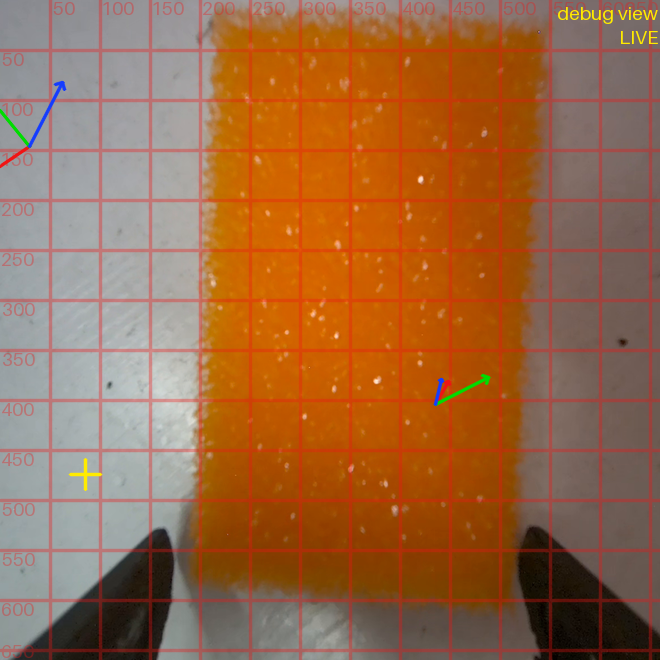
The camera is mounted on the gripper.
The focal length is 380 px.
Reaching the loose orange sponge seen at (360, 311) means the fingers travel zero inches right, two inches up and one inch forward.
